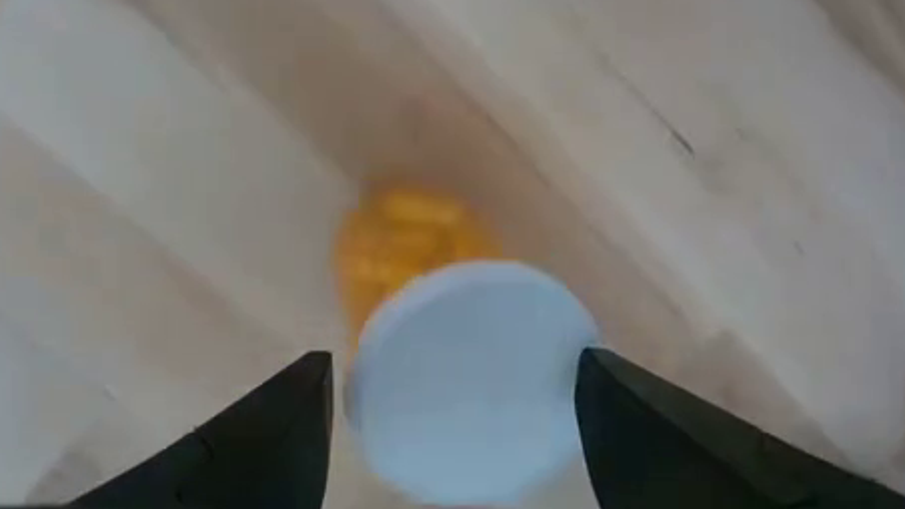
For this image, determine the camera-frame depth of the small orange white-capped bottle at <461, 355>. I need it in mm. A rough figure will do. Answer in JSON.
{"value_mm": 108}

